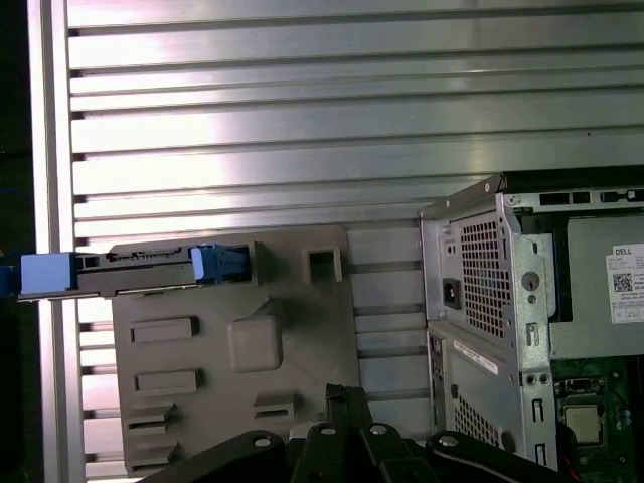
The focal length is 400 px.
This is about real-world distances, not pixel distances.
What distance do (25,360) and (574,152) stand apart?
1.42 meters

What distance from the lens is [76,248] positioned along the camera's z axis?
0.37m

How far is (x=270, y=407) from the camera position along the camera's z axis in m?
0.34

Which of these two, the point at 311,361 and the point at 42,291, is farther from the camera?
the point at 311,361

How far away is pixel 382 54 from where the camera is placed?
378 millimetres

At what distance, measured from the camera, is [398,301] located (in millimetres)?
370

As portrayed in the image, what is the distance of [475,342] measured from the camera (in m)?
0.26

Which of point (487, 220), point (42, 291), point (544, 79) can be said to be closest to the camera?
point (42, 291)

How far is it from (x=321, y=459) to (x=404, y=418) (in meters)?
0.30

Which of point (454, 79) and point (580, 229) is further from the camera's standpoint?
point (454, 79)

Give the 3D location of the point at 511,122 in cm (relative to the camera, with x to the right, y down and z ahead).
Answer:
(18.1, -11.9, 37.8)

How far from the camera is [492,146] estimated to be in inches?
14.84

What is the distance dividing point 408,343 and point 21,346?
1.26 m

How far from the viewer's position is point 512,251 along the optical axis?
200 mm

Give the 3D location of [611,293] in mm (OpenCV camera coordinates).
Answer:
(157, 26, 214)

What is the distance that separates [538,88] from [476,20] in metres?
0.09

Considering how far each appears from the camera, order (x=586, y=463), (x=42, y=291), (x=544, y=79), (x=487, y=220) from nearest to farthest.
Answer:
(x=42, y=291) < (x=487, y=220) < (x=586, y=463) < (x=544, y=79)

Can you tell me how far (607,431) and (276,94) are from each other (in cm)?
42.7

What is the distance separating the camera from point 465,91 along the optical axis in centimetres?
37.8

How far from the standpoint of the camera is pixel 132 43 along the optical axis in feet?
1.23

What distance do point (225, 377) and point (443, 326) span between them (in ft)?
0.65

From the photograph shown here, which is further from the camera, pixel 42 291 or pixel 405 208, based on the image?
pixel 405 208

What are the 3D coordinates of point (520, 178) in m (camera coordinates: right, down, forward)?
(0.102, -0.035, 0.203)
